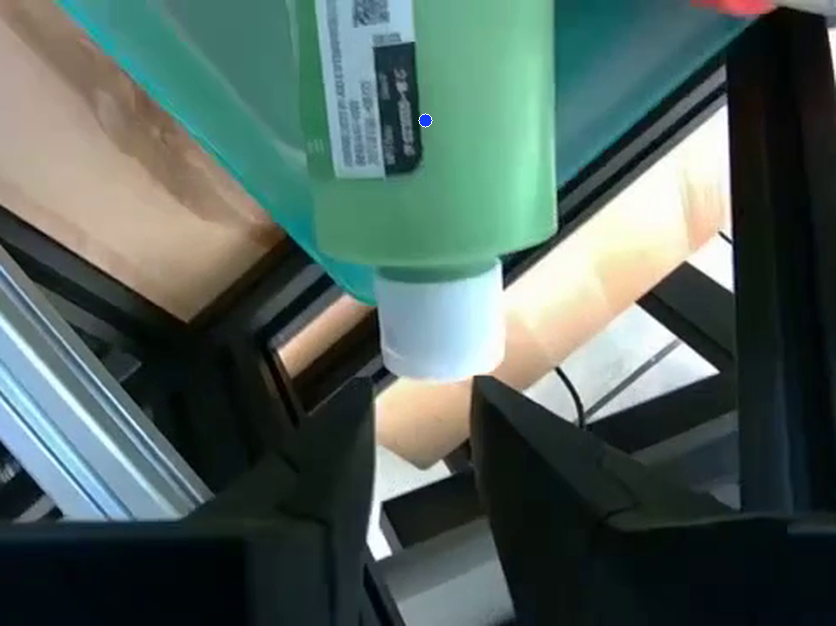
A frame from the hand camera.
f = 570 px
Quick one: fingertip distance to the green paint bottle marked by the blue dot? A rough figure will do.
approximately 5cm
